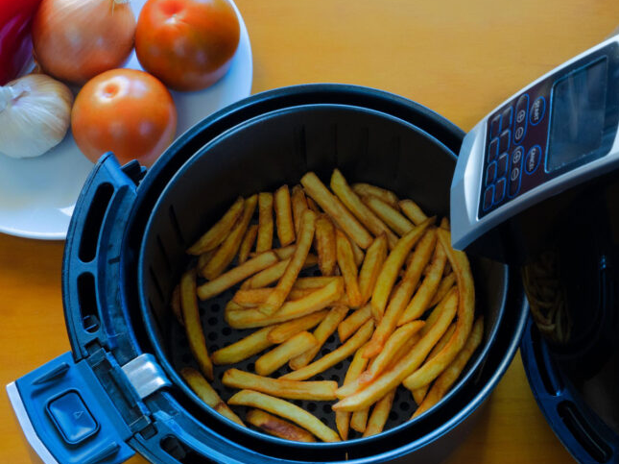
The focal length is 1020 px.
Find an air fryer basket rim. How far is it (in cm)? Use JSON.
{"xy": [212, 147], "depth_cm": 56.3}
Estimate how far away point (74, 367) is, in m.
0.473
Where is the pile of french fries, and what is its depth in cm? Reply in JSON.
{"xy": [349, 299], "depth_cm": 60.5}
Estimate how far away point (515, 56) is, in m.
0.700
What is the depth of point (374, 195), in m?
0.638
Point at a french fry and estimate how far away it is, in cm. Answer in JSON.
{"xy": [463, 317], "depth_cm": 57.6}
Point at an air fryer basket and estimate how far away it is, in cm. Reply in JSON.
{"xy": [272, 168], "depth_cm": 62.3}
